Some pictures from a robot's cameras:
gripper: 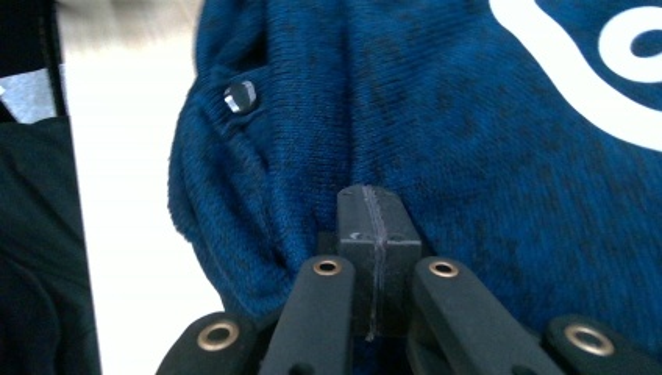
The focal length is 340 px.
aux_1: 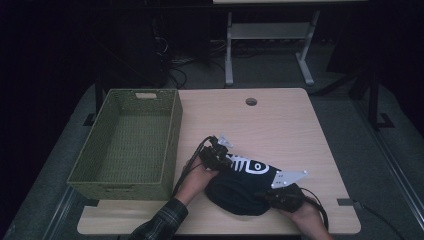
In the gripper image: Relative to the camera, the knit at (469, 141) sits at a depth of 11.2 centimetres.
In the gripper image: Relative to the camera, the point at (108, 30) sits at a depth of 23.2 centimetres.
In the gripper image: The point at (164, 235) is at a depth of 14.0 centimetres.
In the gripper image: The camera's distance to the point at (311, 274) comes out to 6.6 centimetres.
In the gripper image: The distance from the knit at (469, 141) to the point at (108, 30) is 25.0 centimetres.
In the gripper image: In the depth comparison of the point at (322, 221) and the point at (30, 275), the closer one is the point at (322, 221).
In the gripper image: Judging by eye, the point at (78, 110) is 19.0 centimetres from the camera.
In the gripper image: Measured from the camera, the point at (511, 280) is 9.1 centimetres away.
